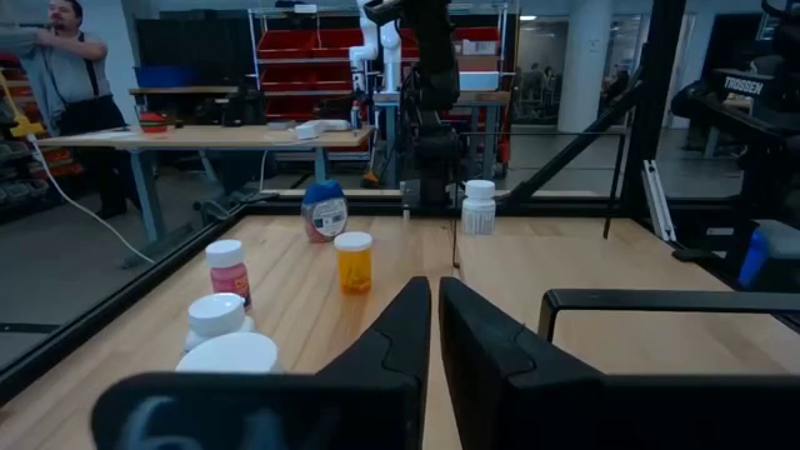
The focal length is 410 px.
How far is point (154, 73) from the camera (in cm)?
469.9
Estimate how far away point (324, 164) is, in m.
2.35
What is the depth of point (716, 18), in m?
4.60
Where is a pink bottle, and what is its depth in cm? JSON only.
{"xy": [223, 251], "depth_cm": 43.1}
